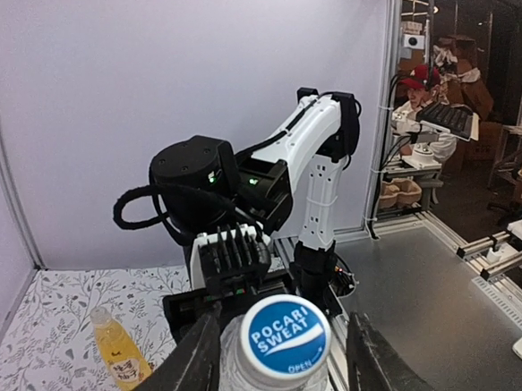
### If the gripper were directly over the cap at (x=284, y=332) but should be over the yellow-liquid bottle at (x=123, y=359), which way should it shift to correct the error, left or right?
left

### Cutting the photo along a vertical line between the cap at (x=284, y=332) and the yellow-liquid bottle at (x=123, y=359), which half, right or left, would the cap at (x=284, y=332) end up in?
right

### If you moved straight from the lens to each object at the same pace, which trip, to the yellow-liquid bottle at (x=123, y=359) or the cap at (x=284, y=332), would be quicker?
the cap

